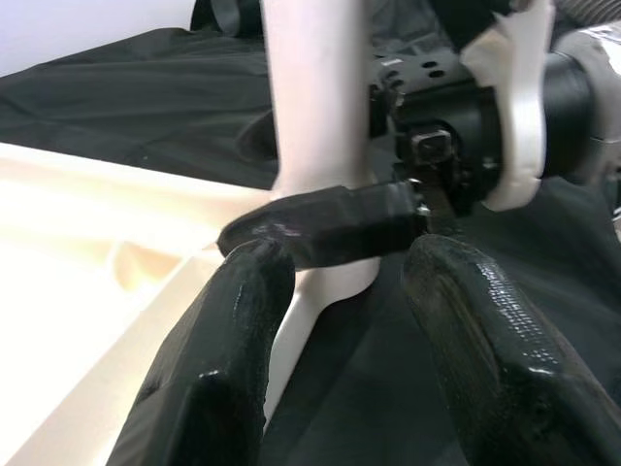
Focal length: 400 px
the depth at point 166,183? About 18.5 cm
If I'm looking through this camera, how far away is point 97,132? About 29.1 cm
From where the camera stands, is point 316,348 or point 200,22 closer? Point 316,348
